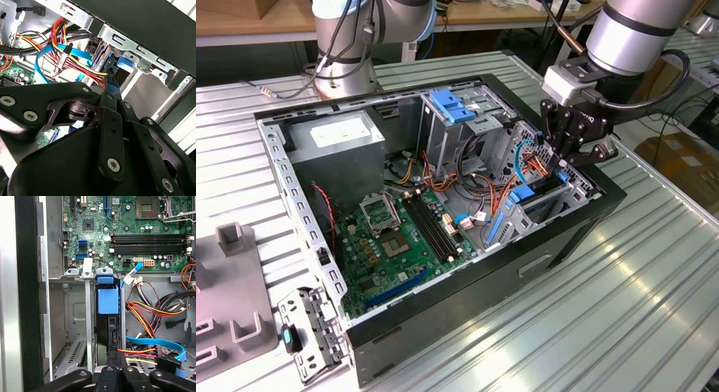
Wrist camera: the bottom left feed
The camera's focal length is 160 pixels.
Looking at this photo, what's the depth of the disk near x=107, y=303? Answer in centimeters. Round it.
Roughly 17 centimeters.
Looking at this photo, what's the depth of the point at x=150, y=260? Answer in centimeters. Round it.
Roughly 30 centimeters.
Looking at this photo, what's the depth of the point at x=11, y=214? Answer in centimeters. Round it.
Roughly 33 centimeters.
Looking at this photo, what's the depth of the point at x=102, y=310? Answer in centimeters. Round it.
Roughly 17 centimeters.
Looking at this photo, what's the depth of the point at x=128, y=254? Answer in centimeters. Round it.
Roughly 30 centimeters.
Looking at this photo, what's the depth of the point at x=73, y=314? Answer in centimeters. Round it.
Roughly 33 centimeters.
